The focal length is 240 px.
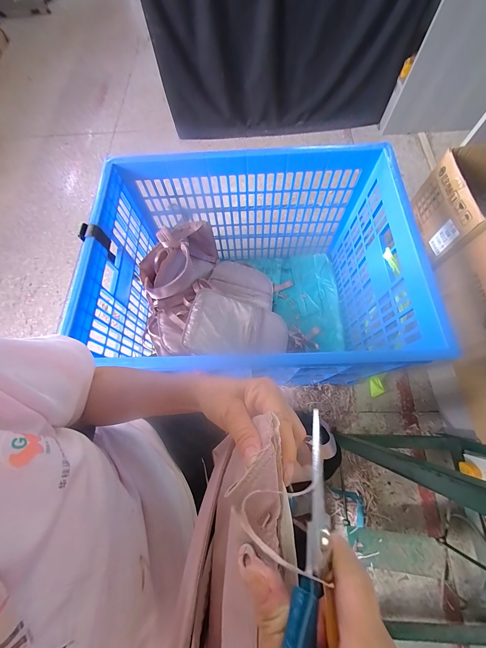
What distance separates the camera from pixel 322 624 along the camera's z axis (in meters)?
0.139

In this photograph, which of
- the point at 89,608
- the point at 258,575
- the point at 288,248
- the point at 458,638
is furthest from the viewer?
the point at 288,248

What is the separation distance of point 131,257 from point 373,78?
1609mm

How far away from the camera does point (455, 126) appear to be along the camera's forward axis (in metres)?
1.437

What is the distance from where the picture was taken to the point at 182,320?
93.1 cm

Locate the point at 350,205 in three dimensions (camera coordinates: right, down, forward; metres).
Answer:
(0.388, -0.427, 0.876)

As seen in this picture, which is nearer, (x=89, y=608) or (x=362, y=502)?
(x=89, y=608)

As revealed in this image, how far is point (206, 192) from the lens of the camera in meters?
0.837

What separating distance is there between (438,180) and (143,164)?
0.911 metres

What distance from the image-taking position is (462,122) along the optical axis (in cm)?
142.0

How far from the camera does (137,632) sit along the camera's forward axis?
0.803ft

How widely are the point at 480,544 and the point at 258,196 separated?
1274 mm

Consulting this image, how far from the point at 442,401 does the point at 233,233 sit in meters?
1.011

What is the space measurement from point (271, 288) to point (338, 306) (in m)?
0.297

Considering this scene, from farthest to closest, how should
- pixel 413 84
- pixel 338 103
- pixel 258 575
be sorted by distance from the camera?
pixel 338 103, pixel 413 84, pixel 258 575

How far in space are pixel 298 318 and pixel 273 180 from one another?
52.5cm

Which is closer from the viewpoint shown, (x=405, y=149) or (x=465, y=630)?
(x=465, y=630)

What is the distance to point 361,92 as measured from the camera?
136.4 centimetres

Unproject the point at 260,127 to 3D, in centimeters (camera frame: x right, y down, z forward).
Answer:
(10.8, -122.7, 151.9)

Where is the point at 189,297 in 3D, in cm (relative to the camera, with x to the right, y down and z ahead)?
(-21.9, -11.0, 99.7)

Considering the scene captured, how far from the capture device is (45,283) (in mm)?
1218

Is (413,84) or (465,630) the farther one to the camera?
(413,84)

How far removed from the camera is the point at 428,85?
1.265 meters
